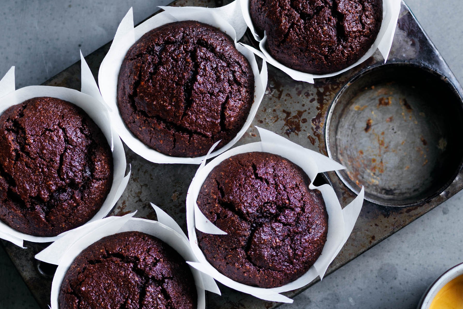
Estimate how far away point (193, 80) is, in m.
0.567
